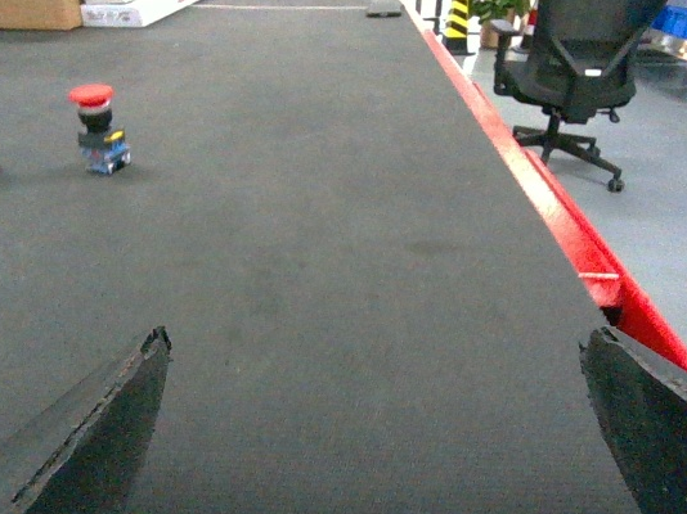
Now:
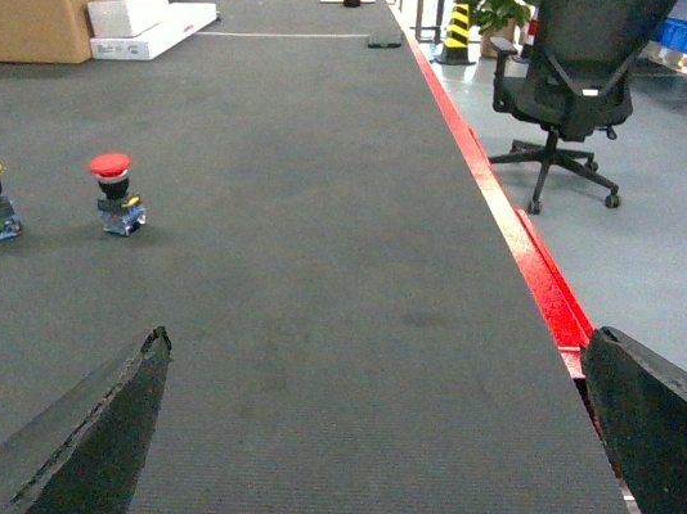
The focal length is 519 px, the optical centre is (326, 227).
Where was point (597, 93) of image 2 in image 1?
[600, 73]
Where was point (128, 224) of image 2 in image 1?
[111, 161]
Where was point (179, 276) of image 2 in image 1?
[164, 210]
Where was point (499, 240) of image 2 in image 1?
[509, 178]
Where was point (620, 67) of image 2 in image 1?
[623, 47]
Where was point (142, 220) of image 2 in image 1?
[126, 159]
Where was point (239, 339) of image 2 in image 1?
[228, 266]
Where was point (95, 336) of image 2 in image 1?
[70, 263]
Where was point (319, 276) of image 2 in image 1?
[316, 210]
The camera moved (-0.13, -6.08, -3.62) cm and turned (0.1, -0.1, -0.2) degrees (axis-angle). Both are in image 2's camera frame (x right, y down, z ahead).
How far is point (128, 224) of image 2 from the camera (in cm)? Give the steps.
In image 1: (111, 161)
Lens distortion: small
Without the rotation = (111, 161) rotated by (-0.1, 0.1, 0.2) degrees = (112, 161)
Disparity in y = 161 - 224 = -63 px
Pixels from centre = 161 - 227 = -66 px
Depth = (focal length * move down - pixels from centre * move ahead) / disparity = (519 * (-6.08) - (-66) * (-3.62)) / (-63) = (-3155.52 - 238.92) / (-63) = -3394.44 / (-63) = 53.9 cm
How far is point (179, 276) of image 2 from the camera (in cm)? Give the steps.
In image 1: (164, 210)
Lens distortion: small
Without the rotation = (164, 210) rotated by (-0.1, 0.1, 0.2) degrees = (165, 210)
Disparity in y = 210 - 276 = -66 px
Pixels from centre = 210 - 227 = -17 px
Depth = (focal length * move down - pixels from centre * move ahead) / disparity = (519 * (-6.08) - (-17) * (-3.62)) / (-66) = (-3155.52 - 61.54) / (-66) = -3217.06 / (-66) = 48.7 cm
